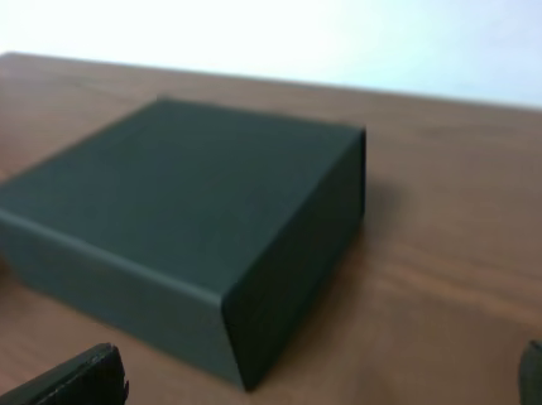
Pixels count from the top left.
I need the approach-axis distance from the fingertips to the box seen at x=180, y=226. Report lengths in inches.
5.2 in
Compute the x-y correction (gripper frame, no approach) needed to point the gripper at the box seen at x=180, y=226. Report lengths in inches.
left: 2.9 in; down: 0.9 in
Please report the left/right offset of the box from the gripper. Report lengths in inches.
left: 2.9 in
